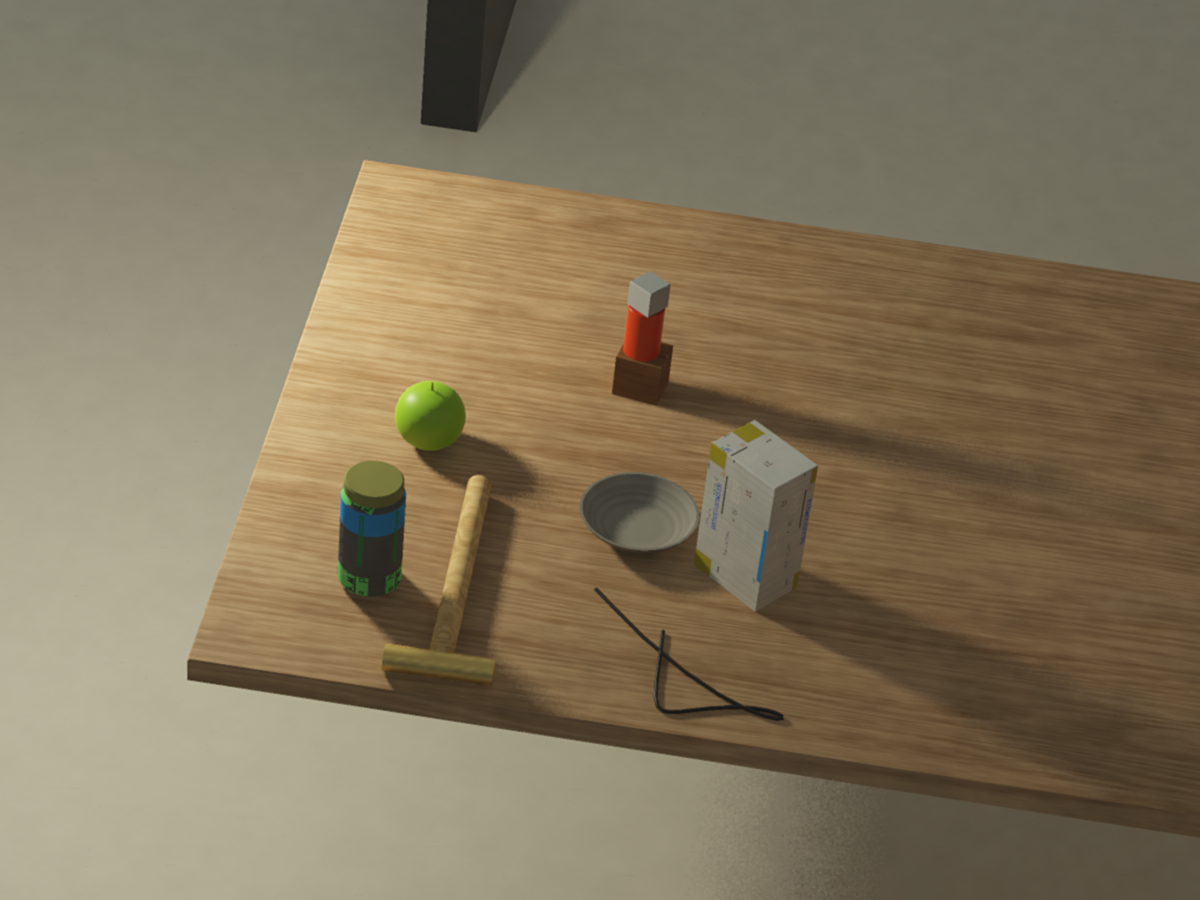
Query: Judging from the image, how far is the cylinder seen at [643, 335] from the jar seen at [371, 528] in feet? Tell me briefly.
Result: Just about 1.5 feet.
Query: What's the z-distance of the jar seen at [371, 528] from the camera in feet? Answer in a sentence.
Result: That's 9.8 feet.
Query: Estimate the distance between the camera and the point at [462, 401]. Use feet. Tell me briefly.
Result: Approximately 10.6 feet.
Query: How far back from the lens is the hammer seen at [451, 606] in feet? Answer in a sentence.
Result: The hammer seen at [451, 606] sits about 9.9 feet away.
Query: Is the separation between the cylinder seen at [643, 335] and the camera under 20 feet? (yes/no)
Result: yes
